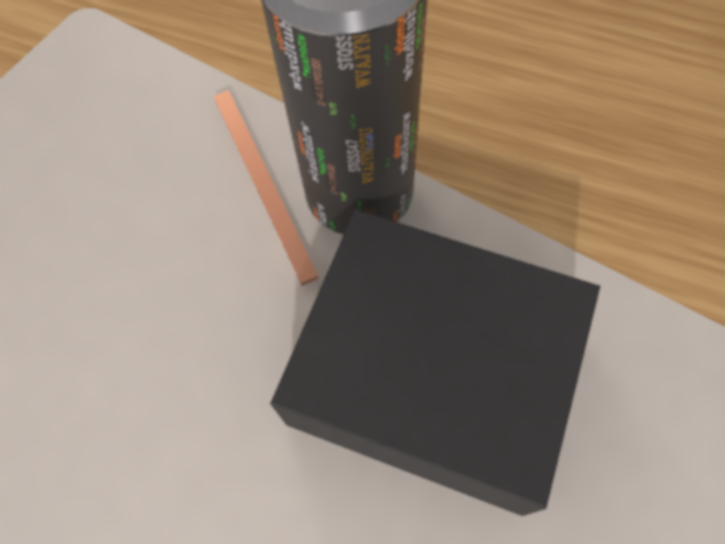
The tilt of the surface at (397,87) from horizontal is 90°.
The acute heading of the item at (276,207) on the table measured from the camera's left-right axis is 65°.
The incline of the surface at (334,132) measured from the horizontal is 90°.
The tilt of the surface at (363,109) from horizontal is 90°.
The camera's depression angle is 65°.
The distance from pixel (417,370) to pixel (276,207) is 11.9 centimetres.
